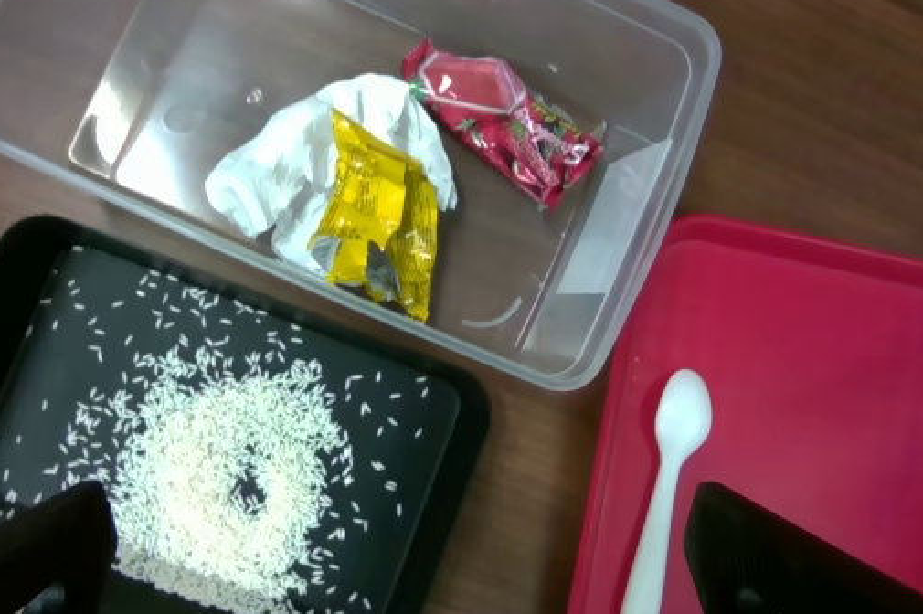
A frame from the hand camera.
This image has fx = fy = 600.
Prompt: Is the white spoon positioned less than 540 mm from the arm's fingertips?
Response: Yes

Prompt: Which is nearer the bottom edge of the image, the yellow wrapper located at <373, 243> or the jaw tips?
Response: The jaw tips

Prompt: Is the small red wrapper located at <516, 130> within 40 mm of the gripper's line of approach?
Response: No

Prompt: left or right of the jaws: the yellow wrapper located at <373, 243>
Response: Left

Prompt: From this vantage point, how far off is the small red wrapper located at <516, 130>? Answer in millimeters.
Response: ~334 mm

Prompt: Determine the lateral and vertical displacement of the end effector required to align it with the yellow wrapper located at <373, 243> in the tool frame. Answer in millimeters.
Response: 17 mm to the left, 39 mm down

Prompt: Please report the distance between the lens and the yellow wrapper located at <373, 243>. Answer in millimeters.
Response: ~315 mm

